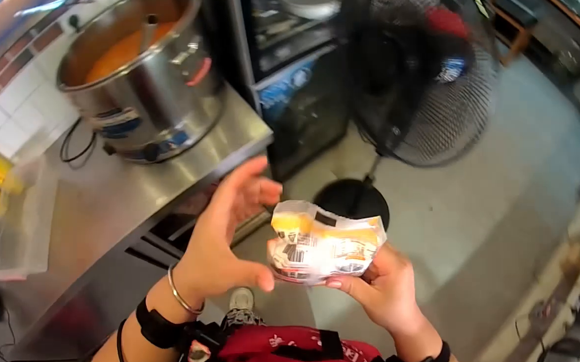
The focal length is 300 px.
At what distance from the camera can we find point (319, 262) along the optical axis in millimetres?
262

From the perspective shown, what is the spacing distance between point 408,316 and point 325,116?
136.8 cm

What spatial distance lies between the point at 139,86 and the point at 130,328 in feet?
2.143

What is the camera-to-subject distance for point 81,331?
1.200m

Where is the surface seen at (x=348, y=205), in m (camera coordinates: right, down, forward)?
(0.290, 0.118, 1.491)

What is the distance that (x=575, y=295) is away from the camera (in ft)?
2.716

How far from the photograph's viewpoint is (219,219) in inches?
11.14

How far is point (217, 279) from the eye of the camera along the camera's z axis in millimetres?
264

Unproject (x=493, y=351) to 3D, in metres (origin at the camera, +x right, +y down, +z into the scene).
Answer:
(1.008, 0.817, 1.079)

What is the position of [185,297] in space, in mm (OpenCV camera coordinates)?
(-108, 114, 278)

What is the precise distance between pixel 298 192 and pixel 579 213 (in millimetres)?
1909

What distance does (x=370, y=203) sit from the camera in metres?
1.472

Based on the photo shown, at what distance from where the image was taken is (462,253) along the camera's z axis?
1481 mm

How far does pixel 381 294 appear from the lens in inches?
11.73

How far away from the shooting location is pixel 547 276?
3.946ft
